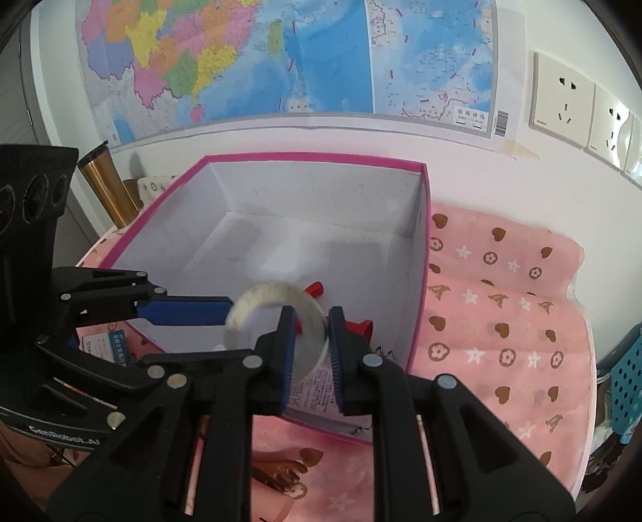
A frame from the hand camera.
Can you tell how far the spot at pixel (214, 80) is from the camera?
About 254 mm from the camera.
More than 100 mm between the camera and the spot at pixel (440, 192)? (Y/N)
Y.
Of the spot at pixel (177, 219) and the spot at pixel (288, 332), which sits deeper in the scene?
The spot at pixel (177, 219), by depth.
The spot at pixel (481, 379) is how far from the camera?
Roughly 162 mm.
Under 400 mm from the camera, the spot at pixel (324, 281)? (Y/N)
Y.
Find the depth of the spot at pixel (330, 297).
Close to 251 mm.
